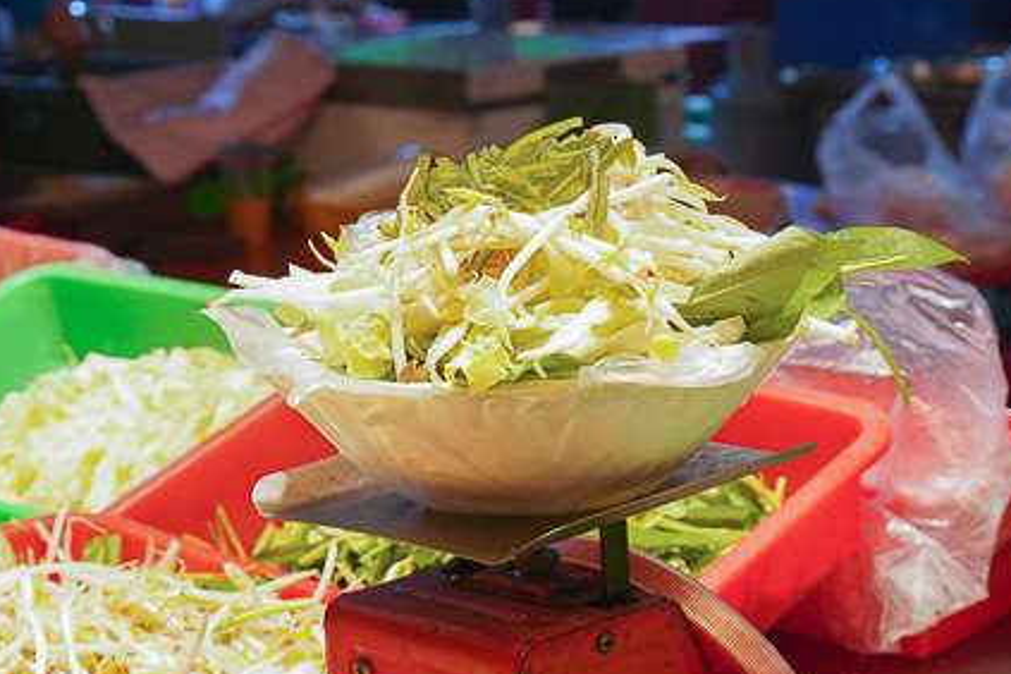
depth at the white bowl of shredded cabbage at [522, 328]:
96.8 centimetres.
